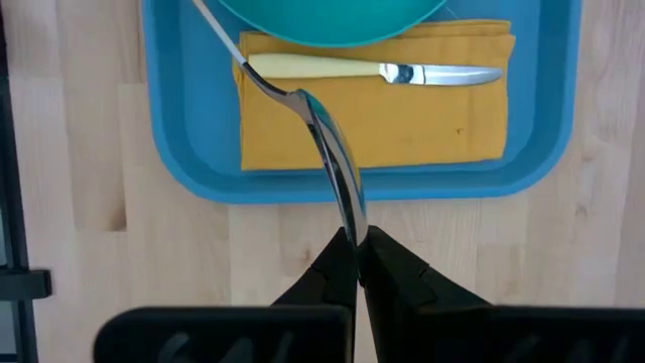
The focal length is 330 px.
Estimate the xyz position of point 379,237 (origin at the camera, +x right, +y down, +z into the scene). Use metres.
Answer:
(0.016, 0.016, 0.095)

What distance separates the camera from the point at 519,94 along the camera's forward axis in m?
0.287

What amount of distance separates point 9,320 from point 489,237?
453 millimetres

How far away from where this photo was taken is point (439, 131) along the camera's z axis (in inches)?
11.15

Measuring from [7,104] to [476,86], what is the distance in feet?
1.336

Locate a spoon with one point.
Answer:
[328, 151]

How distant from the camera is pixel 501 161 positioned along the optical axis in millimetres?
294

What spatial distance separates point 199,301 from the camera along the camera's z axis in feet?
0.994

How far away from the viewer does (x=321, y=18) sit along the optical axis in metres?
0.271

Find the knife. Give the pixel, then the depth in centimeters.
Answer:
[373, 71], 27.6 centimeters

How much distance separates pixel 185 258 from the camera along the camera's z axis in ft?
0.979

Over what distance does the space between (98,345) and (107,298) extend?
13.02 inches

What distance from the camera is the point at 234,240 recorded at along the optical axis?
298 millimetres

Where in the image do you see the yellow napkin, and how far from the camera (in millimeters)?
(403, 126), 284 millimeters

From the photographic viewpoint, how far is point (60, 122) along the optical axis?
0.930ft

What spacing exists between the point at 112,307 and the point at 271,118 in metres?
0.231

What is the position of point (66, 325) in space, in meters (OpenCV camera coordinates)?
(-0.242, 0.133, 0.302)
